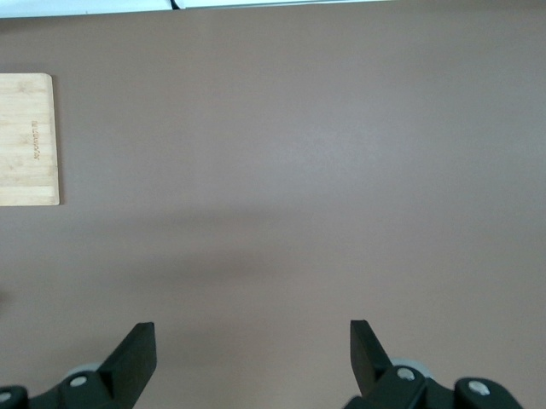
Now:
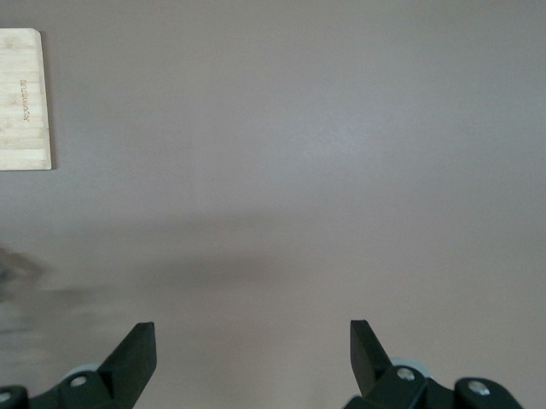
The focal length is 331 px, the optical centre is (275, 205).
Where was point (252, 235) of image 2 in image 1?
[251, 268]
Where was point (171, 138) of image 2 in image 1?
[175, 176]
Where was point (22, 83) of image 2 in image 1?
[33, 124]
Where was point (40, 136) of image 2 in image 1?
[49, 174]
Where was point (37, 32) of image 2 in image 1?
[49, 76]
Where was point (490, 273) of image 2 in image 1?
[479, 305]
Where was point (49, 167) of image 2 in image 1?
[57, 203]
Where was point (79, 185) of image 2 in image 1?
[86, 219]
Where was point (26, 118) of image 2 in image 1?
[36, 157]
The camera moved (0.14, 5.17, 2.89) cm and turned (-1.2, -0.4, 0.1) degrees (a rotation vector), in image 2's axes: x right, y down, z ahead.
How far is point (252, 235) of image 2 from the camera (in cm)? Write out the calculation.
In image 1: (251, 268)
Lens distortion: small
Without the rotation = (251, 268) rotated by (1.2, 0.4, -0.1) degrees = (254, 261)
Disparity in y = 261 - 235 = 26 px
Pixels from centre = 261 - 205 = 56 px
Depth = (focal length × move down - pixels from centre × move ahead) / disparity = (331 × 5.17 - 56 × 2.89) / 26 = (1711.27 - 161.84) / 26 = 1549.43 / 26 = 59.6 cm
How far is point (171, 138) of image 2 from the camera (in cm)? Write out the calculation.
In image 1: (175, 176)
Lens distortion: small
Without the rotation = (175, 176) rotated by (1.2, 0.4, -0.1) degrees = (177, 169)
Disparity in y = 169 - 138 = 31 px
Pixels from centre = 169 - 205 = -36 px
Depth = (focal length × move down - pixels from centre × move ahead) / disparity = (331 × 5.17 - (-36) × 2.89) / 31 = (1711.27 - (-104.04)) / 31 = 1815.31 / 31 = 58.6 cm
